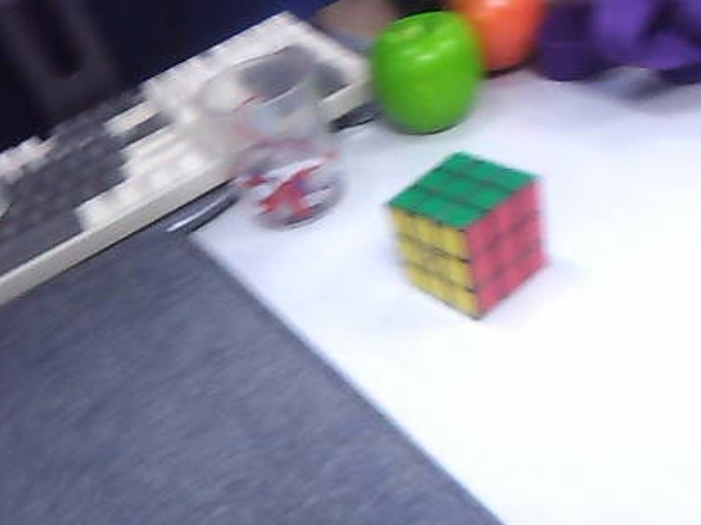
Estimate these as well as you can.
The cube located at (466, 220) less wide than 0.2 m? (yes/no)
Yes

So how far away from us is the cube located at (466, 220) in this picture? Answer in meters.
0.374

